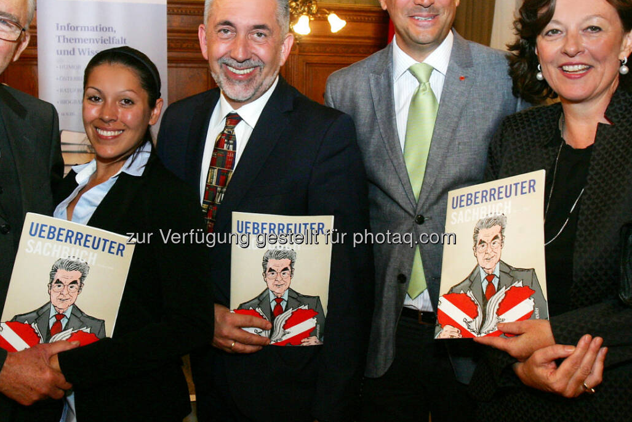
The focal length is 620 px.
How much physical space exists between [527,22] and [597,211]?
52 cm

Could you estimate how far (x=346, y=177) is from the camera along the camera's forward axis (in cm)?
163

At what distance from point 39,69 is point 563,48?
2.97 meters

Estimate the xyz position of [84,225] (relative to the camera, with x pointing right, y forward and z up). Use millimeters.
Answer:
(-528, 1401, -32)

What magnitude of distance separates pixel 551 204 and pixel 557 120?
25 centimetres

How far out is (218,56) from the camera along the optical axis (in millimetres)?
1728

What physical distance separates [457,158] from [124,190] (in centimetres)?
93

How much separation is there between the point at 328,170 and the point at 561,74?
2.00ft

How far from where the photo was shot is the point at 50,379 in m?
1.35

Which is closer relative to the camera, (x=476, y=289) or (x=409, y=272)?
(x=476, y=289)

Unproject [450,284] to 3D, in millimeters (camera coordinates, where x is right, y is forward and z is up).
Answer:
(310, 1444, -169)

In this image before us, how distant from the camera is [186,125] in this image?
1844mm

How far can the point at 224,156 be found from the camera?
5.60ft

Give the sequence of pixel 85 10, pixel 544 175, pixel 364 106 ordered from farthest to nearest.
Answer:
pixel 85 10 → pixel 364 106 → pixel 544 175

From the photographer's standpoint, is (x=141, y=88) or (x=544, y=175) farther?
(x=141, y=88)

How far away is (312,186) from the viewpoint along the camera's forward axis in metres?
1.61

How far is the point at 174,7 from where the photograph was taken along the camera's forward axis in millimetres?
5823

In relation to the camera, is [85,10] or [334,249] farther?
[85,10]

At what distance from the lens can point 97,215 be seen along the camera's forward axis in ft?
4.87

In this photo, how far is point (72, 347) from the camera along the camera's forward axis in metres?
1.38

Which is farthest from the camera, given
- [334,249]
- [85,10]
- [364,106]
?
[85,10]

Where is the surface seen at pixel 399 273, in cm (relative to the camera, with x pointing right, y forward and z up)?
(24, 180, -18)

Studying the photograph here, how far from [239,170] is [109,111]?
1.22 feet
